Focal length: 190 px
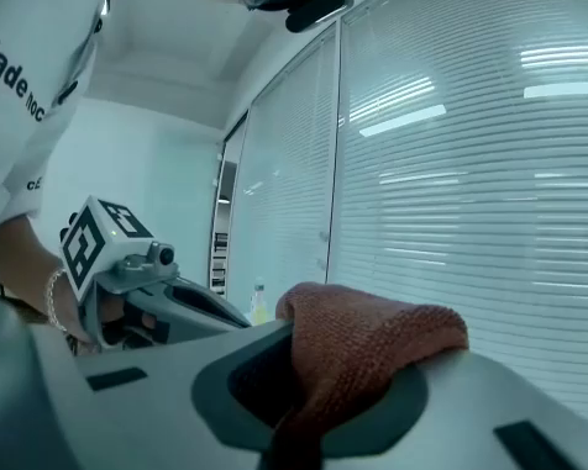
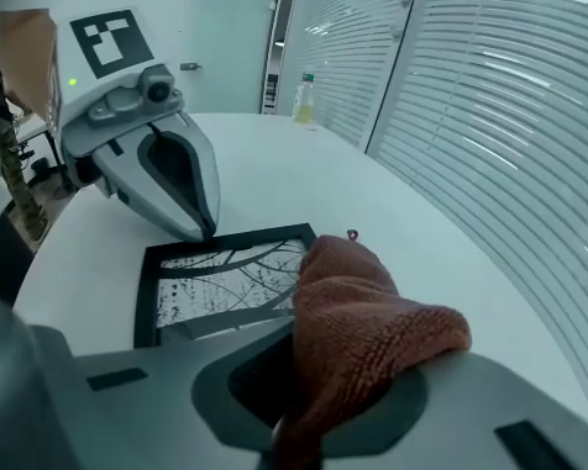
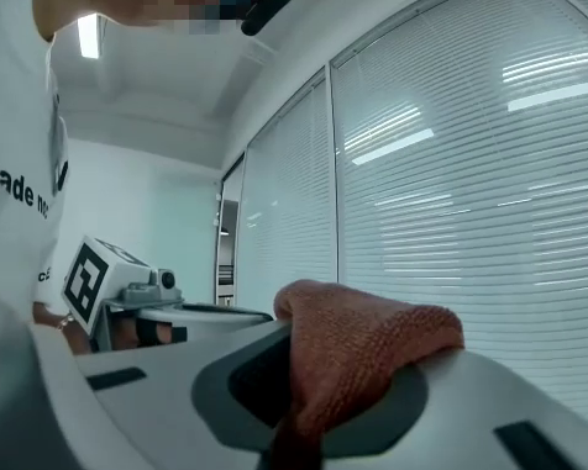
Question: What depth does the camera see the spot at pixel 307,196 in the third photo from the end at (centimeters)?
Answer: Around 73.4 centimetres

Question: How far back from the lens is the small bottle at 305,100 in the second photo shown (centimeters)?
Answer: Around 56.5 centimetres

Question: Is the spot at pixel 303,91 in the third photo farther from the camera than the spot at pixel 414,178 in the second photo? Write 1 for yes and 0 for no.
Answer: 1

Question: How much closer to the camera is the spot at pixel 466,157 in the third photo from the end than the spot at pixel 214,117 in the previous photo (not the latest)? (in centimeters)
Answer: 28.1 centimetres

